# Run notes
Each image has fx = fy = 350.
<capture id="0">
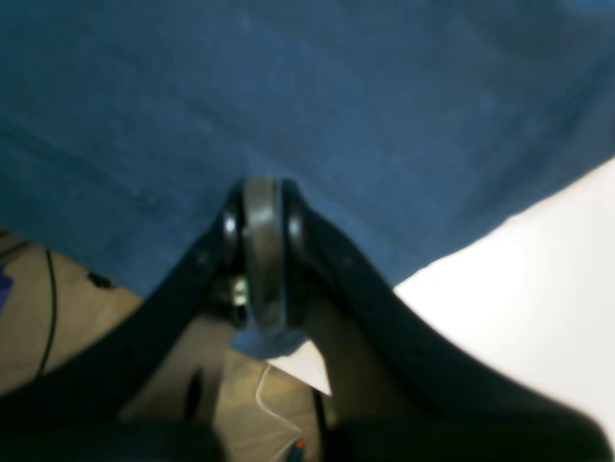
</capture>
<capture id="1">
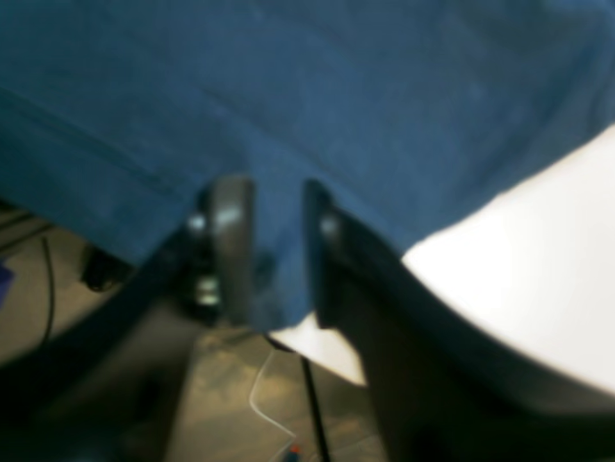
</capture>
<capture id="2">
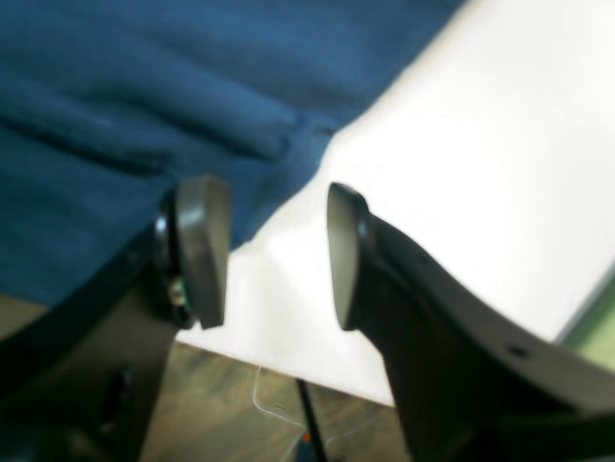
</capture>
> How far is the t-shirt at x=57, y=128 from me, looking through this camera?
12.6 cm from the camera.
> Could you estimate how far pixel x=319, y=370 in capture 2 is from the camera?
About 18.8 cm from the camera.
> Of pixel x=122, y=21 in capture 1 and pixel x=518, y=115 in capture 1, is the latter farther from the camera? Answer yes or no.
yes
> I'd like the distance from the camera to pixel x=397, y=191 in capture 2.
Roughly 16.3 cm.
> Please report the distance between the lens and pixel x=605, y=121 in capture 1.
It's about 15.8 cm away.
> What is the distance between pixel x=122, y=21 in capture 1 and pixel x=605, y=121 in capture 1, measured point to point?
Around 20.1 cm, point to point.
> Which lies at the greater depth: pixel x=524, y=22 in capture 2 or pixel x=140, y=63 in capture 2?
Pixel x=524, y=22 in capture 2 is the farther one.
